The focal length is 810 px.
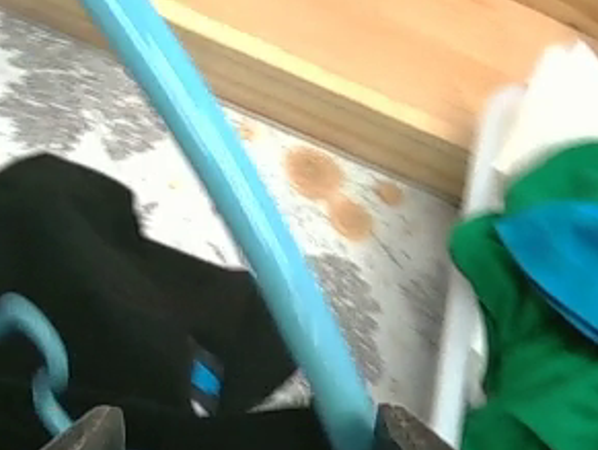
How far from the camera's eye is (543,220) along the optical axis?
370mm

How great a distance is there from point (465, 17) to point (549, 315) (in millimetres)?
356

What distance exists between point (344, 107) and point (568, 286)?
21.8 cm

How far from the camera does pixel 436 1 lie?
66.5cm

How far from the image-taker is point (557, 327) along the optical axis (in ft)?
1.219

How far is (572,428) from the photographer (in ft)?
1.121

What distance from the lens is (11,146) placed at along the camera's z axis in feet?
1.583

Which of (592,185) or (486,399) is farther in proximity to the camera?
(592,185)

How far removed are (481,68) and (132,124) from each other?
0.280 m

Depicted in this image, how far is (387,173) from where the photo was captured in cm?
56.3

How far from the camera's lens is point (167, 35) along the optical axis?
0.458 feet

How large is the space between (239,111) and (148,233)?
11.4 centimetres

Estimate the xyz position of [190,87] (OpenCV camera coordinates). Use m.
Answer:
(-0.018, -0.023, 0.138)

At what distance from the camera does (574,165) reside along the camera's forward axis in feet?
1.452

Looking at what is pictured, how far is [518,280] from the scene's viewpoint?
38.0cm

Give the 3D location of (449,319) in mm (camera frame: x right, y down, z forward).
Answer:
(73, 47, 395)

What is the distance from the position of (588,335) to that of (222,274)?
0.186 metres

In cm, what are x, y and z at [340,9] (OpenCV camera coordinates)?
(3.0, -15.8, 62.5)

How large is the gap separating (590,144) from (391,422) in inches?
14.32
